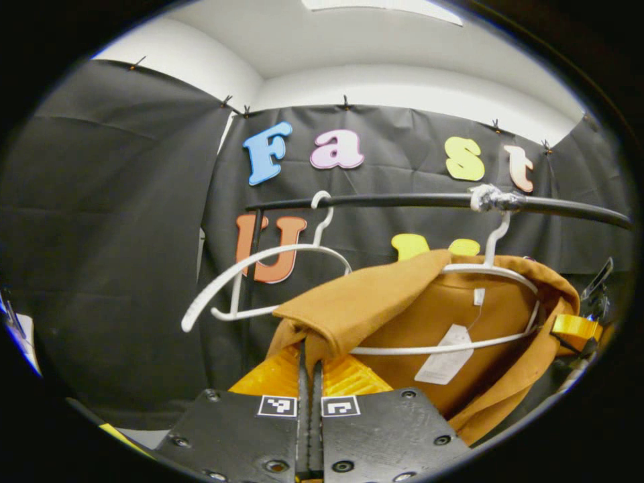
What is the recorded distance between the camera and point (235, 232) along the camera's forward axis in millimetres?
848

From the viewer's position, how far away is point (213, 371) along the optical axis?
772 millimetres

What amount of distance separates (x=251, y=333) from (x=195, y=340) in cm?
29.0

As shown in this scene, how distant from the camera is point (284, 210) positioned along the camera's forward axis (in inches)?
31.47

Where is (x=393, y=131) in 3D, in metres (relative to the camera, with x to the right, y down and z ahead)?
(0.289, -0.505, 0.735)

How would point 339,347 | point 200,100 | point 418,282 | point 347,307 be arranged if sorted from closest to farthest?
point 339,347 → point 347,307 → point 418,282 → point 200,100

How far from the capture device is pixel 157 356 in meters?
0.574

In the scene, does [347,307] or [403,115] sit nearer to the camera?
[347,307]

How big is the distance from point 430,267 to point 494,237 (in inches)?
2.84

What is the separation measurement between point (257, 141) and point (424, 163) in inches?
27.71

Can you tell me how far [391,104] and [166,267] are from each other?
4.238 ft

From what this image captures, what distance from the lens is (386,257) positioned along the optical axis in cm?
69.2

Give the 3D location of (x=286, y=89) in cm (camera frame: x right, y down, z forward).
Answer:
(-28.2, -143.4, 135.4)

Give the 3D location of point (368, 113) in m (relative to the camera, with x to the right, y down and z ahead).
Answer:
(0.204, -0.629, 0.771)

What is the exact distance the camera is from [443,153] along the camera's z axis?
0.666 meters

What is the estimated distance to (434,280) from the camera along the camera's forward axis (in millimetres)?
169

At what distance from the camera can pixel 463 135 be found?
2.109 ft

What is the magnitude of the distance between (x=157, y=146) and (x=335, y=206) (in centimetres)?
81.6

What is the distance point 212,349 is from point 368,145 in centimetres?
120.7

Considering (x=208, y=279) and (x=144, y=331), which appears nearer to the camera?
(x=144, y=331)

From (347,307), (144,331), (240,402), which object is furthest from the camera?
(144,331)

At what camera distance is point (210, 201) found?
843mm

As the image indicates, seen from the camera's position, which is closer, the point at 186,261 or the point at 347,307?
the point at 347,307
